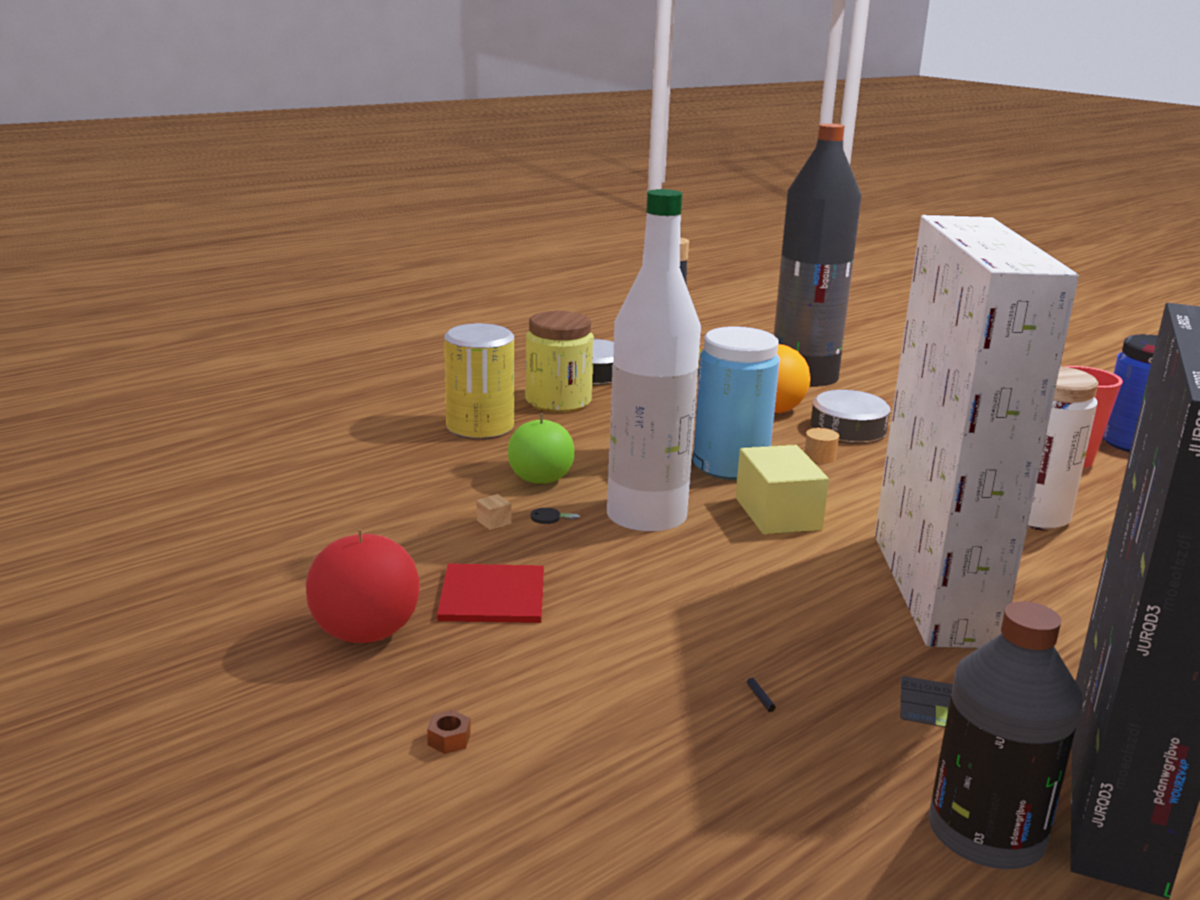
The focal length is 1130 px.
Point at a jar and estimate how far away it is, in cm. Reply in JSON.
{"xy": [559, 361], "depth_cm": 127.1}
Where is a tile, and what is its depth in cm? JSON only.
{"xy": [492, 593], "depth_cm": 91.4}
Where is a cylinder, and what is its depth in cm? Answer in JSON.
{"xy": [821, 445], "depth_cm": 118.6}
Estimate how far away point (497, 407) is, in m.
1.209
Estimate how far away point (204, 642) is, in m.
0.846
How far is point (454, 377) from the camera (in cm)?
119.8
